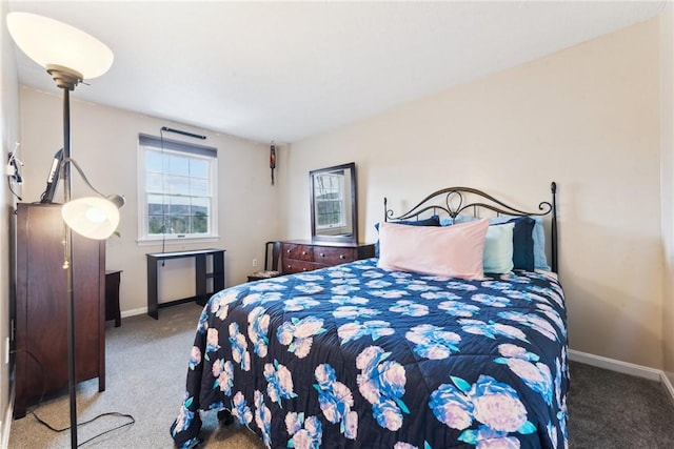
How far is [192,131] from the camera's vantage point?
12.4 feet

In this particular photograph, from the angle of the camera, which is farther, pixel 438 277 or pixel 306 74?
pixel 306 74

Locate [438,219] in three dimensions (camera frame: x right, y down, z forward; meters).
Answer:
(0.89, -0.05, 2.53)

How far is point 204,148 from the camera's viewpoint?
3.89 m

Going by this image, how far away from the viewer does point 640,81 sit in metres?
1.92

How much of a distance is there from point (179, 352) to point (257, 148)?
10.2 ft

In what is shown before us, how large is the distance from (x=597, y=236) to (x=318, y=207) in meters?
2.94

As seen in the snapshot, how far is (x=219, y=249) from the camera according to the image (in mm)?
4008

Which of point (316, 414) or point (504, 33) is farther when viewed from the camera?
point (504, 33)

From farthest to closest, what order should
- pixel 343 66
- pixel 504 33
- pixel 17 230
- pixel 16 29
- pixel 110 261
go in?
1. pixel 110 261
2. pixel 343 66
3. pixel 504 33
4. pixel 17 230
5. pixel 16 29

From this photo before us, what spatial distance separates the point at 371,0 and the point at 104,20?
65.9 inches

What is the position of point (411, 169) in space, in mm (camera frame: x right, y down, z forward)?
(796, -587, 3100)

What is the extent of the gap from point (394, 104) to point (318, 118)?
93 cm

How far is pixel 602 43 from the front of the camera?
2041 millimetres

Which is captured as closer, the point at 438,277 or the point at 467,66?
the point at 438,277

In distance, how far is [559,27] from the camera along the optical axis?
1.94 m

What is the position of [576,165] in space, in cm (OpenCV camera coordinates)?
(177, -44, 214)

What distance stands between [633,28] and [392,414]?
2835 millimetres

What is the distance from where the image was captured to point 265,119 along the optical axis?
3541 millimetres

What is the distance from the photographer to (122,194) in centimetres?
325

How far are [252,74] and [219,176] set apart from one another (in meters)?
1.95

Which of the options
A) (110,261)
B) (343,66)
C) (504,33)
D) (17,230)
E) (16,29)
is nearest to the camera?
(16,29)

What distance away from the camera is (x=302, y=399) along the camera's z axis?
3.50ft
